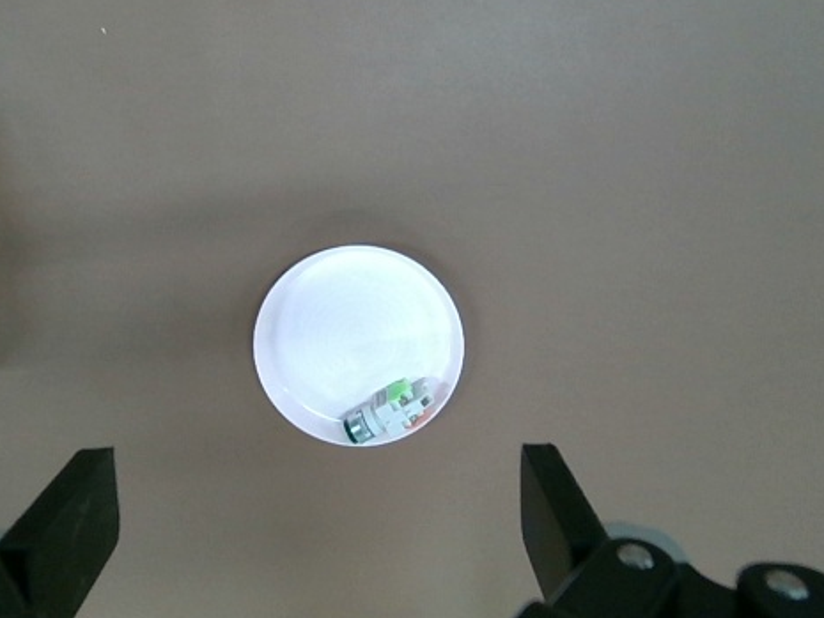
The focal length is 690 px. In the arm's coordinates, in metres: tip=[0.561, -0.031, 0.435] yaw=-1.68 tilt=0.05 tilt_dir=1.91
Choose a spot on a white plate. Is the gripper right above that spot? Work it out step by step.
White plate: pixel (357, 321)
Spot straight below the gripper: (368, 209)
Offset right in the picture ≈ -0.012 m
Offset up in the picture ≈ -0.100 m
Picture right, in the arm's axes = (cos(yaw), sin(yaw)) = (cos(-1.68), sin(-1.68)) = (-0.109, -0.994)
Picture up, in the arm's axes = (-sin(yaw), cos(yaw)) = (0.994, -0.109)
Move = offset right × picture right + offset up × picture up = -0.012 × (-0.109, -0.994) + (-0.100) × (0.994, -0.109) = (-0.098, 0.023) m
Goal = tip + move = (0.561, -0.031) + (-0.098, 0.023) = (0.463, -0.008) m
Distance to move = √((-0.098)² + 0.023²) = 0.101 m
Lined up (within 0.02 m)? 0.101 ≥ 0.02, so no
